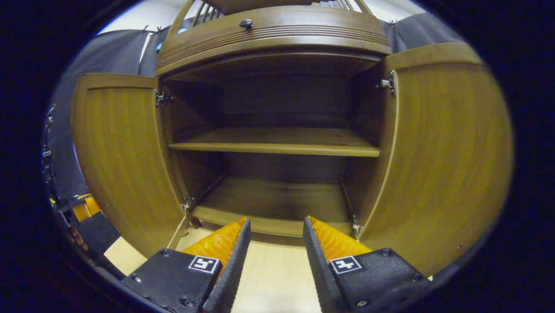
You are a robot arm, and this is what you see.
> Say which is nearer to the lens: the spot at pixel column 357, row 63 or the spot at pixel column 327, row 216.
the spot at pixel column 357, row 63
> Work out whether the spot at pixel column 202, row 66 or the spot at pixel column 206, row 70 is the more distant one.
the spot at pixel column 206, row 70
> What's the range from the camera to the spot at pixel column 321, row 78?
495 mm
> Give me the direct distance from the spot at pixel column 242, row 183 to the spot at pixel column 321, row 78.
608 mm
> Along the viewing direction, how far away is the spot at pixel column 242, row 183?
722 mm
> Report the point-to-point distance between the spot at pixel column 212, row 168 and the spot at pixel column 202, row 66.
477 mm
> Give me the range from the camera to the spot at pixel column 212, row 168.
634 mm
